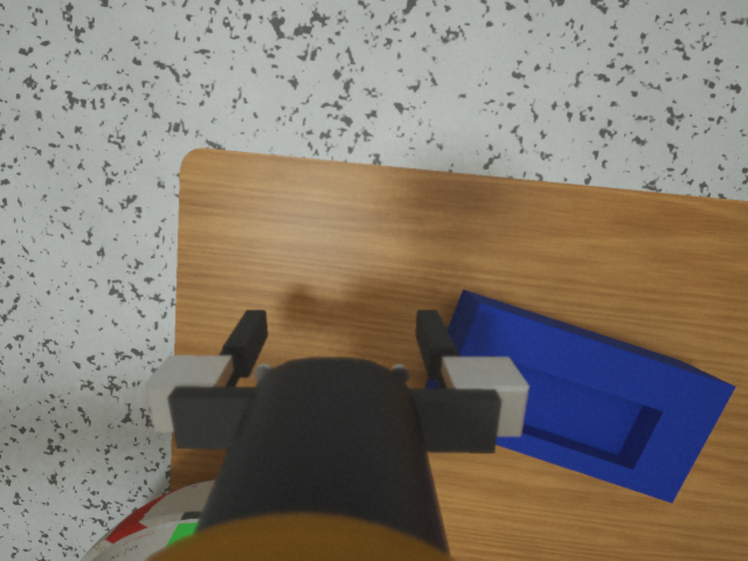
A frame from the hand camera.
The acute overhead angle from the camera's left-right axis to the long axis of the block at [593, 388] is 19 deg.
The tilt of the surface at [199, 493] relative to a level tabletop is 79 deg.
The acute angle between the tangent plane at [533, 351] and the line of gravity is 90 deg.
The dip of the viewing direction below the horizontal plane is 80 deg.
